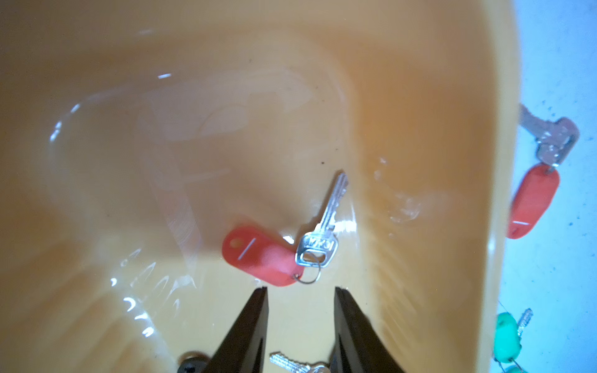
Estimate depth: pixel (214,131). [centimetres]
10 cm
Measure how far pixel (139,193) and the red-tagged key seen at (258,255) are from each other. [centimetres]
6 cm
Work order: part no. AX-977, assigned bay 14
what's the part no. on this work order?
The part number is AX-977.
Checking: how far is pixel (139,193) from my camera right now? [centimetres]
10 cm
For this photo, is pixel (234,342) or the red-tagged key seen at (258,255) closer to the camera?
Pixel (234,342)
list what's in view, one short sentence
A yellow-orange plastic bin, keys with red tags, another key partly in view at the bottom, a green item with a key-like tip, a dark object at the bottom edge, and two black gripper fingers.
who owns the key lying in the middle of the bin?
Can't tell from the photo.
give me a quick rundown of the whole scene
The camera looks down into a glossy yellow-orange bin with a red-tagged key lying on its floor and another key partly visible near the black gripper fingers. Outside the bin on the right, a second red-tagged key and a green item lie on a pale bluish surface.
